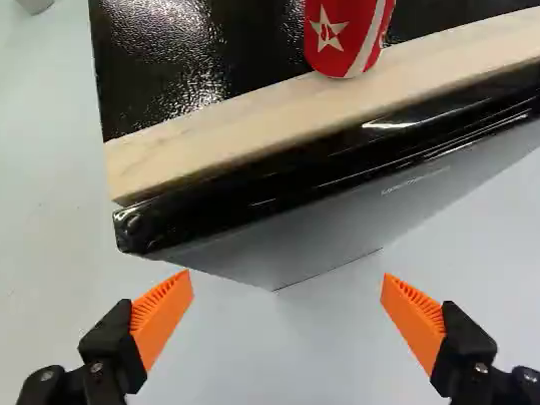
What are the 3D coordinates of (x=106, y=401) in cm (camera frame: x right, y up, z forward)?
(-6.2, -7.6, 8.7)

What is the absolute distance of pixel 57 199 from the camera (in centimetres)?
114.4

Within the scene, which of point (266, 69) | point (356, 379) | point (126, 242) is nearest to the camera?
point (126, 242)

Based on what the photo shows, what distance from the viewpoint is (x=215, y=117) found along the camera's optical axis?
0.20 meters

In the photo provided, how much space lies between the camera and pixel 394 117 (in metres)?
0.18

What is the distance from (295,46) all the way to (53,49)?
2.03 metres

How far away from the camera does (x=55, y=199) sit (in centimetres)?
114.5

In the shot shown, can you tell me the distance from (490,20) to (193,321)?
997 millimetres

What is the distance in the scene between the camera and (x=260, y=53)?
0.731 feet

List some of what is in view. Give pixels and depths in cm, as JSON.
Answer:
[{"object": "can", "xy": [348, 26], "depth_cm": 15.5}]

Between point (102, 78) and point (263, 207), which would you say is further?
point (102, 78)

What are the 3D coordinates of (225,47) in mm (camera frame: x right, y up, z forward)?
(-38, 137, 231)

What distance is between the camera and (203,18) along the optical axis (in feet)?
0.82

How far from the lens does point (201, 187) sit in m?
0.19

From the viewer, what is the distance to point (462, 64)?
18.3 centimetres

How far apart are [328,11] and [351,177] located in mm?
106

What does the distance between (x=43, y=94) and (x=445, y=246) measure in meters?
2.13

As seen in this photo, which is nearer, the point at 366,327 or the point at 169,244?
the point at 169,244
